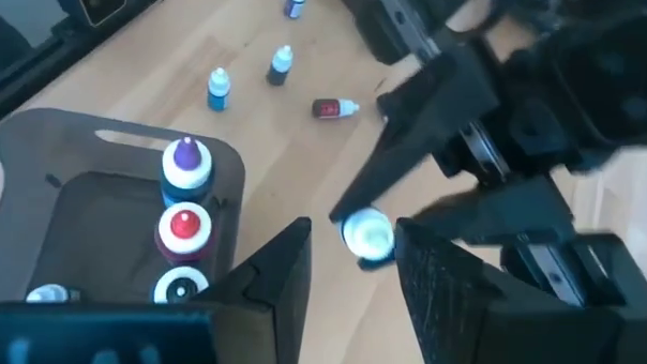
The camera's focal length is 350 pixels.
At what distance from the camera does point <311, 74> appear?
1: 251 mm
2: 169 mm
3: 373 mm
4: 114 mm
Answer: 3
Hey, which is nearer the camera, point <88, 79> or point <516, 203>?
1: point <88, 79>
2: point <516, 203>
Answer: 2
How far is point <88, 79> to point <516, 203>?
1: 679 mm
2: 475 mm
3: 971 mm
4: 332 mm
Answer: 4
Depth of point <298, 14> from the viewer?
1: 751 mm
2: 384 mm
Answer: 2
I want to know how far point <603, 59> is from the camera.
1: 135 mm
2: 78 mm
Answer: 1
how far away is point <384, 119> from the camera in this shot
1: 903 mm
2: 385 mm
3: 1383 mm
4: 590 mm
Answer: 2
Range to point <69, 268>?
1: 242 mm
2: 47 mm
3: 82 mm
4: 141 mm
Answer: 1
